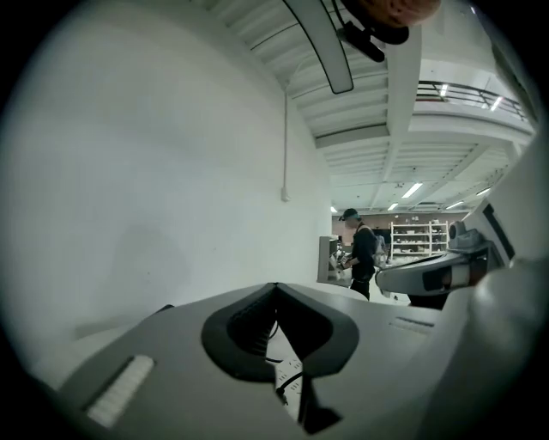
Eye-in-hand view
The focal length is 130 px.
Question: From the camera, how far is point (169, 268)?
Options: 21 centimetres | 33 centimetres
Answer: 33 centimetres

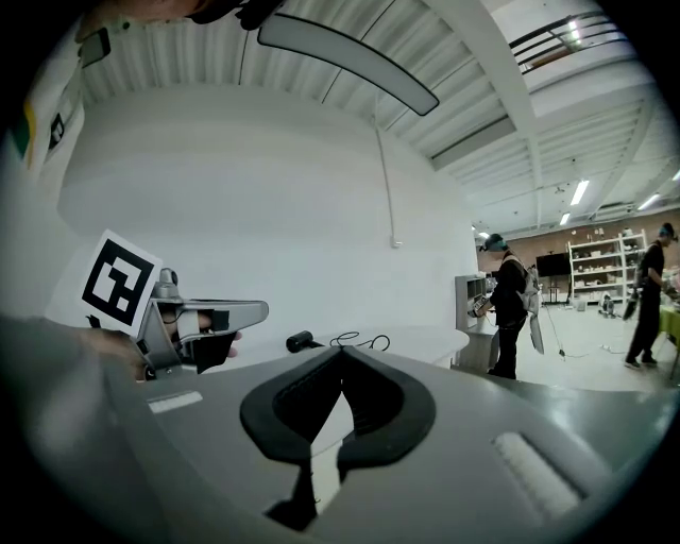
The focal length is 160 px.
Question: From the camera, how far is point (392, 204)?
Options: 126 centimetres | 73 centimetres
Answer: 126 centimetres

